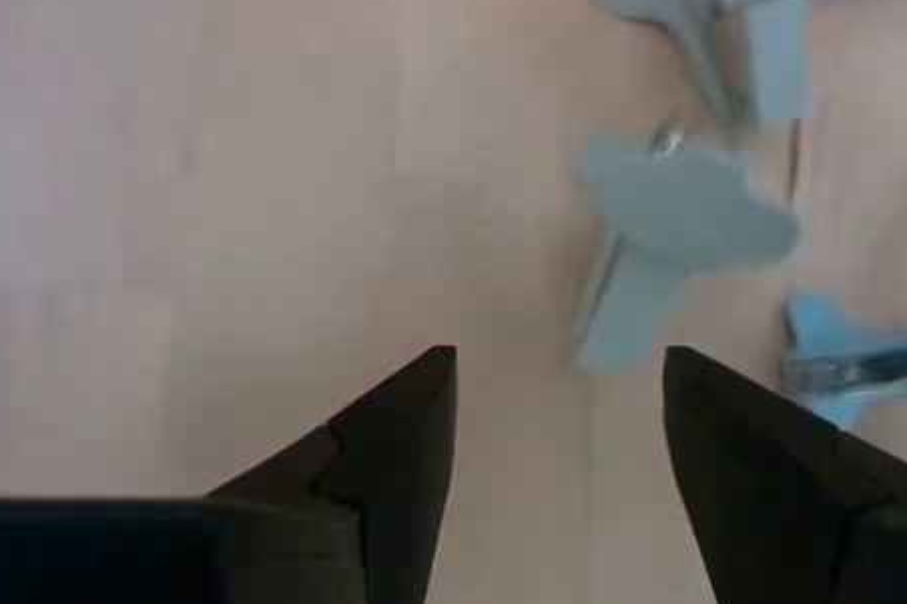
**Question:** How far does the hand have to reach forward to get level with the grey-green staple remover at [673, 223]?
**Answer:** The grey-green staple remover at [673, 223] is 13mm ahead.

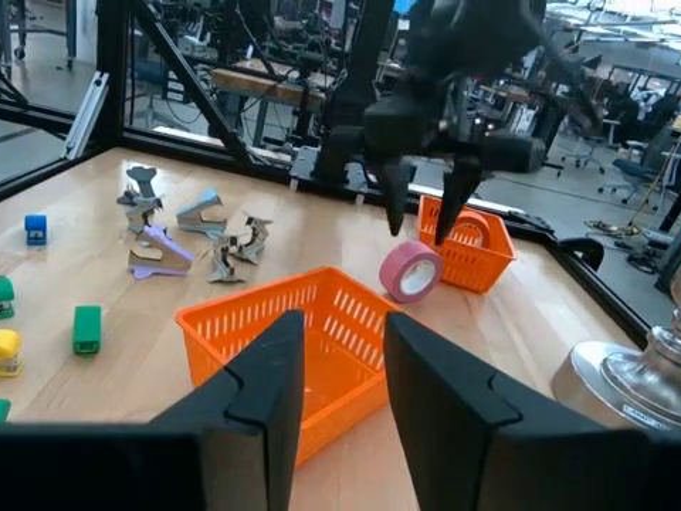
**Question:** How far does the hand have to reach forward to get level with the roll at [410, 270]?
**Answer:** The roll at [410, 270] is 336mm ahead.

